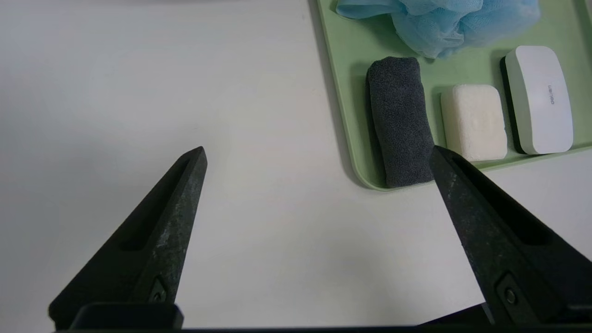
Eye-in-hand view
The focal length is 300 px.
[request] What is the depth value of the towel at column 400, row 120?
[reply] 0.282 m
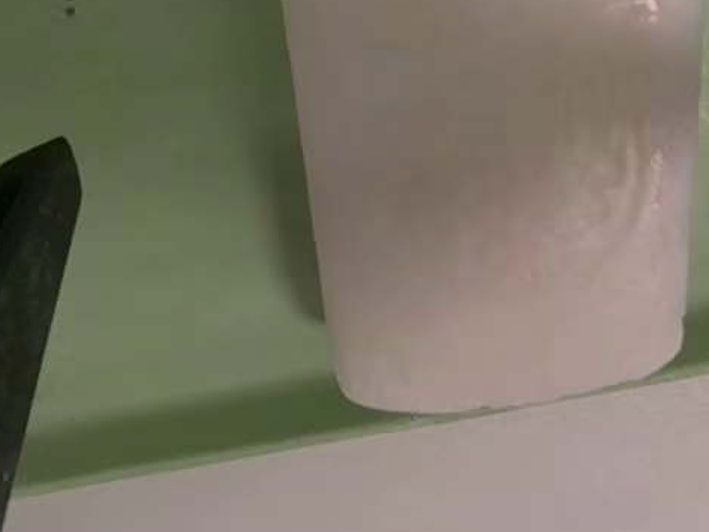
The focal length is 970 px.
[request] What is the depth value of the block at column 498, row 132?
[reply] 0.141 m
